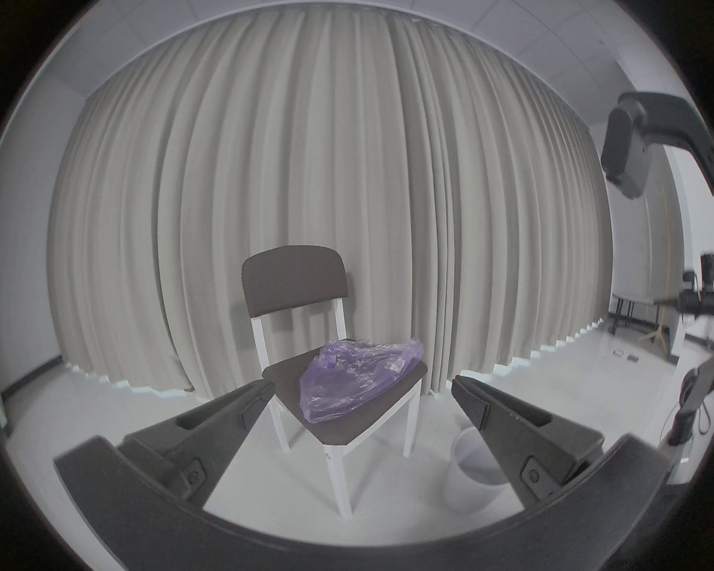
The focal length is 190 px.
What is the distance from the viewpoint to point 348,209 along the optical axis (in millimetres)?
826

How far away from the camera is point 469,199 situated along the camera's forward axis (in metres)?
0.87

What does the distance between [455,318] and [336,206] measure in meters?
0.85

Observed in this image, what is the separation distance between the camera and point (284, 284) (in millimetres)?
597

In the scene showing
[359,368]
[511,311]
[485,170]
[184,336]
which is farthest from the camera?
[511,311]

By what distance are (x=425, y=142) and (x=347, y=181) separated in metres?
0.44

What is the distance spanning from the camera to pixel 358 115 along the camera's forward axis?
72.8cm

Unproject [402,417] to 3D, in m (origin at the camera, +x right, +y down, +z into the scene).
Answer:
(0.224, 0.639, 0.815)

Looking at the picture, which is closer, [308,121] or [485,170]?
[308,121]

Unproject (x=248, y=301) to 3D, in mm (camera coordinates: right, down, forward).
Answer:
(-316, 43, 520)

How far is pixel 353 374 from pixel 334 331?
41.4cm

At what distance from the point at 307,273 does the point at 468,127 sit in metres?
1.23

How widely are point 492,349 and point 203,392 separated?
5.442 feet

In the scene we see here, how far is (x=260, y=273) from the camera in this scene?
1.788ft

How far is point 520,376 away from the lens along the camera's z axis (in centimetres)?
96.2

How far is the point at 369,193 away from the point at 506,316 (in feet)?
3.61

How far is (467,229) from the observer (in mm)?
890

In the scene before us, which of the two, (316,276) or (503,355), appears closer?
(316,276)

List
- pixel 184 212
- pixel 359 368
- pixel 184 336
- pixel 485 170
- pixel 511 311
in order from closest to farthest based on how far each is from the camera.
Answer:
1. pixel 359 368
2. pixel 184 212
3. pixel 184 336
4. pixel 485 170
5. pixel 511 311

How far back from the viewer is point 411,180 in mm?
855

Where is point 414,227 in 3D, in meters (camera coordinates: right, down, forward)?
(0.282, -0.285, 0.890)

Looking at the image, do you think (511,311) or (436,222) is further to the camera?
(511,311)

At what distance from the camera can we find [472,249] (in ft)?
3.00
